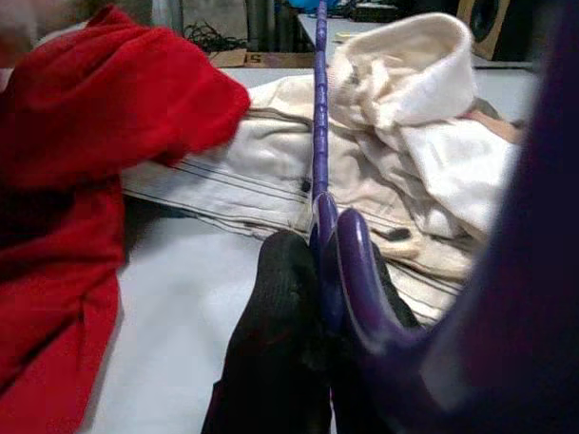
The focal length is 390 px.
Q: What distance is the point at (x=131, y=33) from the camera at in centimetres? Just the number.
A: 24.4
Q: From the camera's viewpoint, is the point at (x=238, y=103) closer in than the point at (x=460, y=196)?
A: No.
Q: need distance the point at (x=476, y=23) to the point at (x=230, y=306)
Report lengths in centimetres. Just the number.
A: 90.1
Q: How much farther than the point at (x=230, y=306) is the point at (x=180, y=211) from the camera in centimetres? Just the number.
A: 7.3
Q: Find the distance between the point at (x=574, y=199) and the camera. Report lengths in centimetres. Just the number.
A: 4.6
Q: From where this photo was taken, how far away is the point at (x=476, y=23) in centimetres? Just the number.
A: 83.4
Q: How far are the point at (x=574, y=199) and the point at (x=131, y=33) from each other in centimetres? Just the number.
A: 26.6
